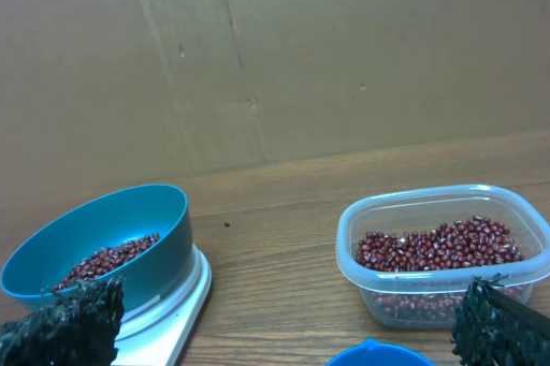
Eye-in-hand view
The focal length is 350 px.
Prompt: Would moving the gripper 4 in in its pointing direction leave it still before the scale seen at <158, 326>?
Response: yes

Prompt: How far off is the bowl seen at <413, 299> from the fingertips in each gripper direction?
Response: 3.3 in to the right / 4.6 in down / 4.7 in forward

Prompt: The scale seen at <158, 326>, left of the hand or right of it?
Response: left

